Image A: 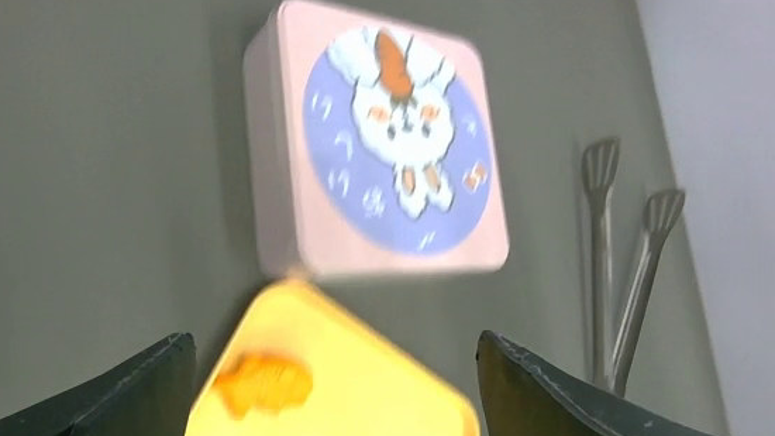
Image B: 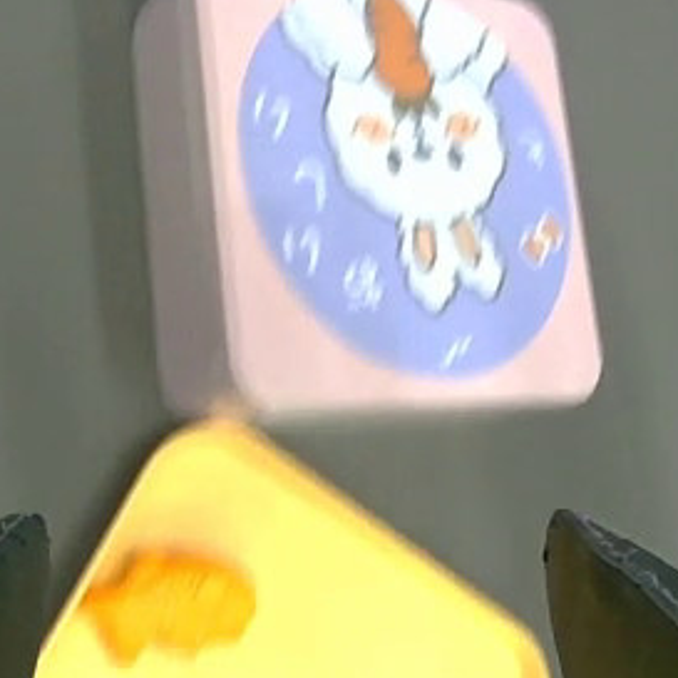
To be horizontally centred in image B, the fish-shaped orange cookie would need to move right.
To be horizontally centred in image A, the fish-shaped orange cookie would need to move right.
